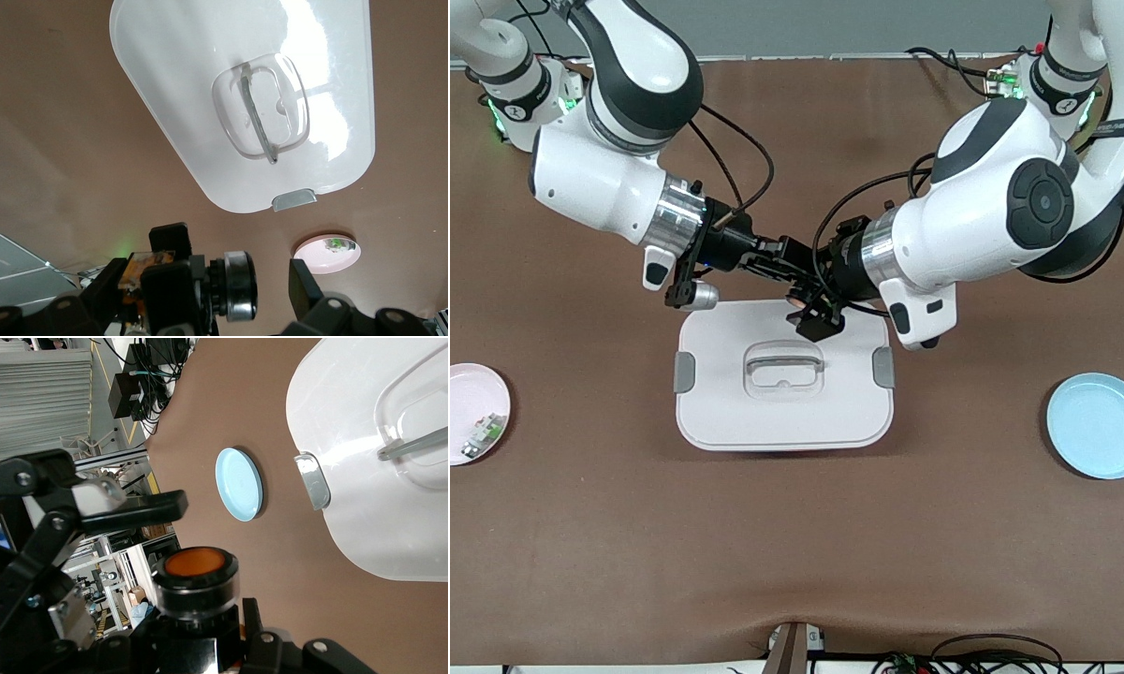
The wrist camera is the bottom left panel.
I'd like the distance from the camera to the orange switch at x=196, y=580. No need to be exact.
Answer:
~11 cm
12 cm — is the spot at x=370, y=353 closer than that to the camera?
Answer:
no
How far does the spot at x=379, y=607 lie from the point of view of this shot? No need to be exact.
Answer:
~49 cm
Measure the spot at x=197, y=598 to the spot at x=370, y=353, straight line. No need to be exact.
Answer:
~24 cm
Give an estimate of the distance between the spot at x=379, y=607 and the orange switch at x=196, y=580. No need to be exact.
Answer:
~49 cm
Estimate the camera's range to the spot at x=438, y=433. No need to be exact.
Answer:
~19 cm
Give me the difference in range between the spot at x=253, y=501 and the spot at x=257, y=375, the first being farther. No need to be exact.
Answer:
~12 cm
